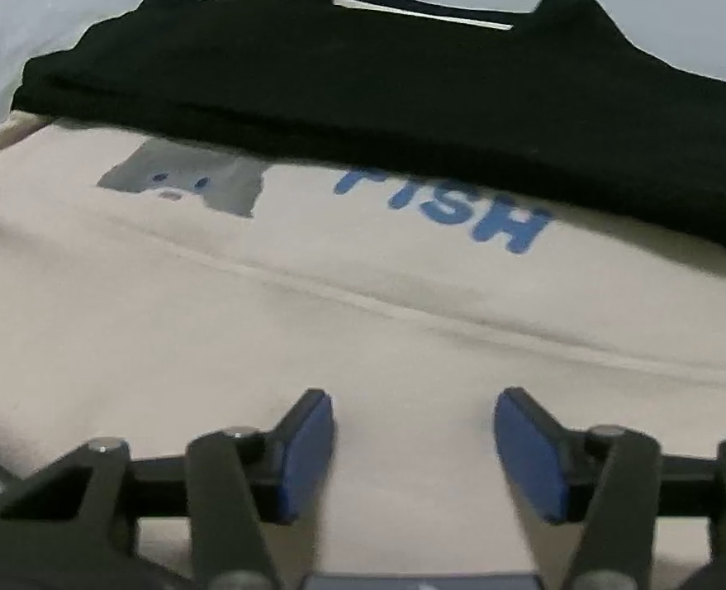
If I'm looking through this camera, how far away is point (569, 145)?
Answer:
208mm.
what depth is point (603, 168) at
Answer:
195mm.
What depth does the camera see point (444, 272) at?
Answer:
194mm.
